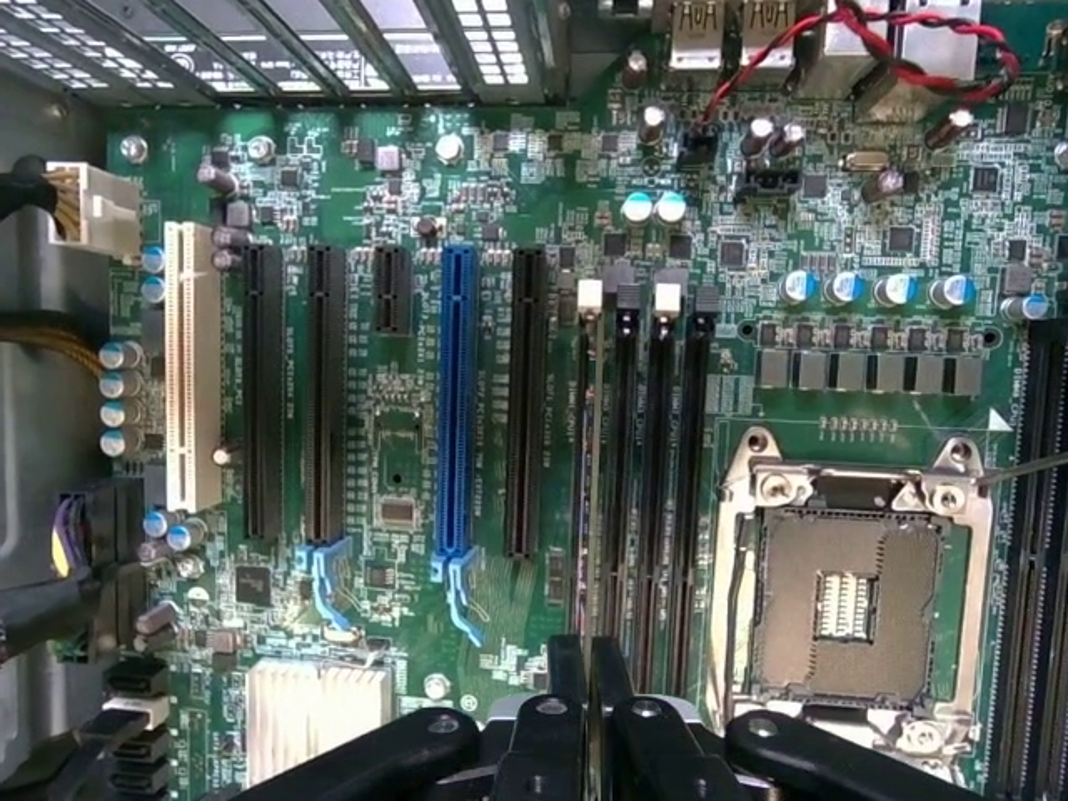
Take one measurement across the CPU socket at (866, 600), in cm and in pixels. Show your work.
Real size ~ 7.9 cm
Endpoints: (710, 587), (985, 610)
Size in the image = sqrt((985 - 710)**2 + (610 - 587)**2) = 276 px
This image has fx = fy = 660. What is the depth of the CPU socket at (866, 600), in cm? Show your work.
Distance = focal length * real size / size in the image = 660 * 7.9 / 276 = 18.9 cm
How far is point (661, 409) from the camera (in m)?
0.191
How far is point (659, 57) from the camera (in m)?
0.184
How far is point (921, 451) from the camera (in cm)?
18.7
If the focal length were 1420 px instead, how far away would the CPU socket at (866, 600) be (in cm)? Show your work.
Distance = focal length * real size / size in the image = 1420 * 7.9 / 276 = 40.6 cm
